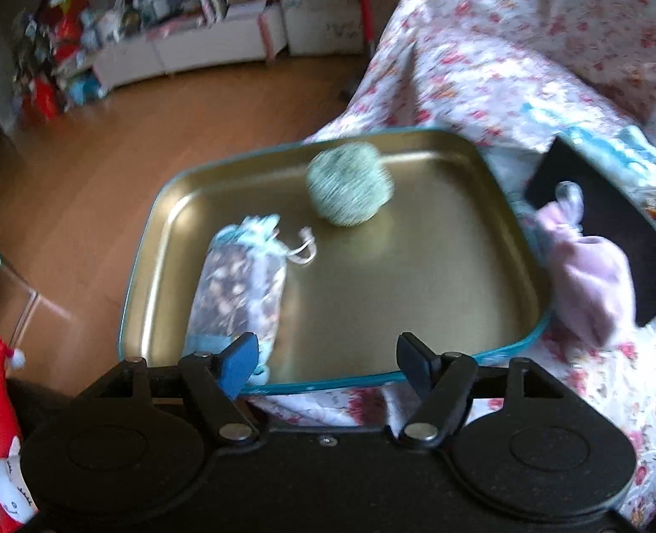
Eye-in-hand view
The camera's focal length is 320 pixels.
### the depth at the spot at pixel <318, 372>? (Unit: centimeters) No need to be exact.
19 cm.

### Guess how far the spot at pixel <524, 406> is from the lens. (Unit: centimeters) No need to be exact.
6 cm.

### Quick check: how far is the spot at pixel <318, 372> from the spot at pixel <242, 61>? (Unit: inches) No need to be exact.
65 in.

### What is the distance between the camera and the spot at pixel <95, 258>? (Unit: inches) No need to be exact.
30 in.

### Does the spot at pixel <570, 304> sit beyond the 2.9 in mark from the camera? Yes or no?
Yes.

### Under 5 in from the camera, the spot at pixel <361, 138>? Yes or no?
No.

